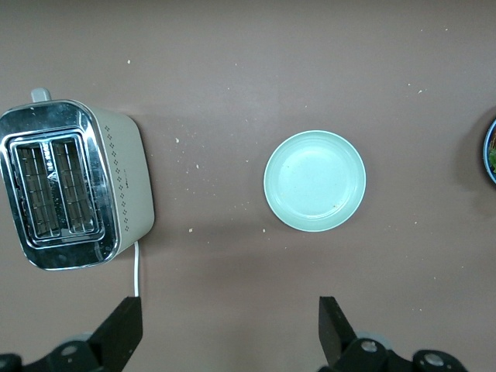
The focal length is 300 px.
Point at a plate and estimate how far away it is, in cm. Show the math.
Pixel: (314, 177)
Opposite edges: (263, 180), (365, 180)
Size in the image = 365 - 263 = 102 px
True size ≈ 19.7 cm
Depth = focal length * true size / size in the image = 300 * 19.7 / 102 = 57.9 cm
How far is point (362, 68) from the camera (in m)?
0.573
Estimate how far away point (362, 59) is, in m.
0.570
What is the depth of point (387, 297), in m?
0.630
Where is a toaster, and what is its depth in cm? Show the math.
Pixel: (74, 170)
Opposite edges: (57, 99), (98, 263)
Size in the image = sqrt((98 - 57)^2 + (263 - 99)^2) = 169 px
True size ≈ 23.9 cm
Depth = focal length * true size / size in the image = 300 * 23.9 / 169 = 42.4 cm
